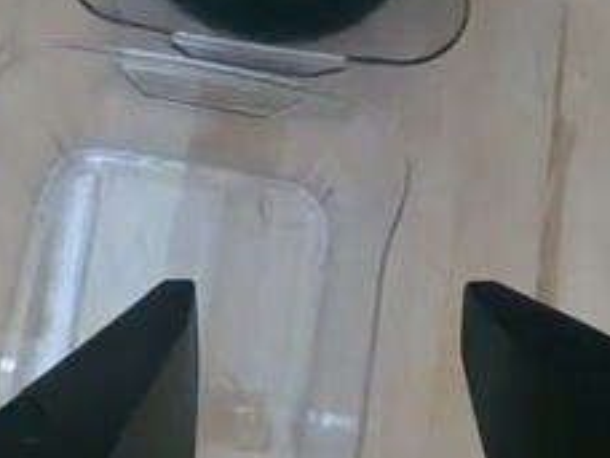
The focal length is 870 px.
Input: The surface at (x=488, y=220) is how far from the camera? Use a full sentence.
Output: The distance between the camera and the surface at (x=488, y=220) comes out to 450 millimeters.
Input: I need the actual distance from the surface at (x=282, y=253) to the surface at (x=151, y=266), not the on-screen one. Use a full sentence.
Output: The direct distance between the surface at (x=282, y=253) and the surface at (x=151, y=266) works out to 65 millimeters.
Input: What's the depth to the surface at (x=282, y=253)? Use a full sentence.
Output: The surface at (x=282, y=253) has a depth from the camera of 431 millimeters.
